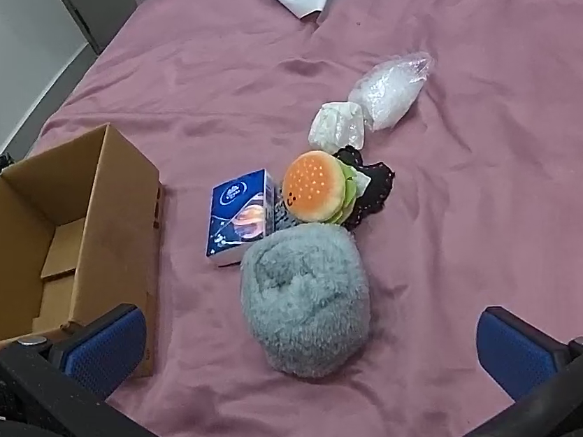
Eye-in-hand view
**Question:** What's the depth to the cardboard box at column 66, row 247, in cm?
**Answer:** ~50.5 cm

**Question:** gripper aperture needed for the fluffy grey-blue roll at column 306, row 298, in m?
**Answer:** ~0.076 m

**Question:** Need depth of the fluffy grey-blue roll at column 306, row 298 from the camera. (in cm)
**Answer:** ~29.7 cm

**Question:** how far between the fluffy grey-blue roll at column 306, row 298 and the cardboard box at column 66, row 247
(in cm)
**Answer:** ~32.9 cm

